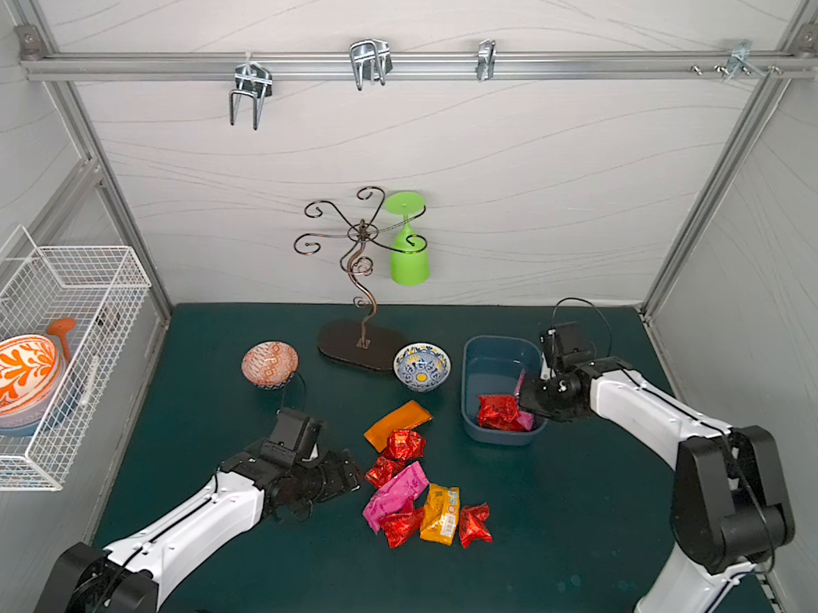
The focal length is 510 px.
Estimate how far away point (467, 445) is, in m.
1.011
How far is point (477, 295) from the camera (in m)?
1.239
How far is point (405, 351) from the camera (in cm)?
109.5
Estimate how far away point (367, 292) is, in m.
1.035
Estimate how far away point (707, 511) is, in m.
0.489
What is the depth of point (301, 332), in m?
1.182
